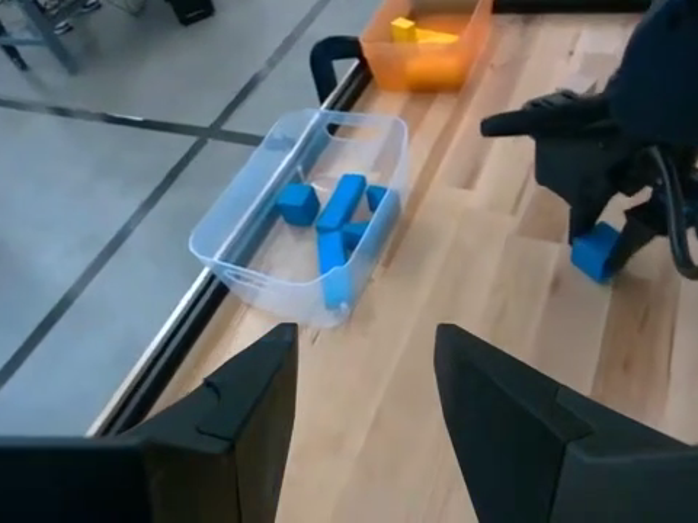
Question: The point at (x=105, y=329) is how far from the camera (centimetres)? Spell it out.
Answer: One hundred seventy-two centimetres

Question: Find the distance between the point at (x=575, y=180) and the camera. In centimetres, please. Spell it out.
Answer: Thirty-two centimetres

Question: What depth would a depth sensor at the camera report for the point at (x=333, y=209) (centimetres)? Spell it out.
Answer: Forty-seven centimetres

